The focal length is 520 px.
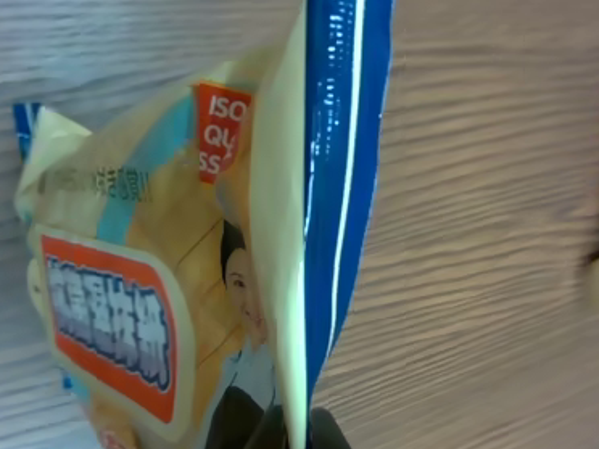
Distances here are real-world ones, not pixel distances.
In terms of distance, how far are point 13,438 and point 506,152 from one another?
33.8 centimetres

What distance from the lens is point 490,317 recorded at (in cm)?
37.7

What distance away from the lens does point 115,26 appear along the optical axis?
0.241m

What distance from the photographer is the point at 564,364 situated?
424mm

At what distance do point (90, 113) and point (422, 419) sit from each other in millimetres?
291

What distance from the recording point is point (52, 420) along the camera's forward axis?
0.839 feet

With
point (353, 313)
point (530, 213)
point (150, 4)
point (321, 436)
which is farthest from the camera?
point (530, 213)

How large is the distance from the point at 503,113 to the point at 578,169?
90 millimetres

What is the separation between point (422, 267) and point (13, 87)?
0.822ft

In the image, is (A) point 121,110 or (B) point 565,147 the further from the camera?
(B) point 565,147

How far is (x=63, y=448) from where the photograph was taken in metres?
0.260

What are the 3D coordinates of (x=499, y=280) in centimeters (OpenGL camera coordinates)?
(14.5, -4.1, -37.5)

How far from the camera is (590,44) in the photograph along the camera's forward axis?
375 millimetres

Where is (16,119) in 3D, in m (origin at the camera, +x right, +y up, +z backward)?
(-0.123, 0.046, -0.228)

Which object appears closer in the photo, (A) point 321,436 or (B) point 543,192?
(A) point 321,436

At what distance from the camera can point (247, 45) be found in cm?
26.8

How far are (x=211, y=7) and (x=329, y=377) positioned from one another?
8.71 inches

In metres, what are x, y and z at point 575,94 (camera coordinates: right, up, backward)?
(0.198, 0.093, -0.377)

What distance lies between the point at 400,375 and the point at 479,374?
7.4 cm

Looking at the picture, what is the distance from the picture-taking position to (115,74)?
0.244 metres

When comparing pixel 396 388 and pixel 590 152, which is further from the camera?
pixel 590 152

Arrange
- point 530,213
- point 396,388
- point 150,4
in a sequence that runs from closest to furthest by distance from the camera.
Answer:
point 150,4 → point 396,388 → point 530,213

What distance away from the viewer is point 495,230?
1.197 ft
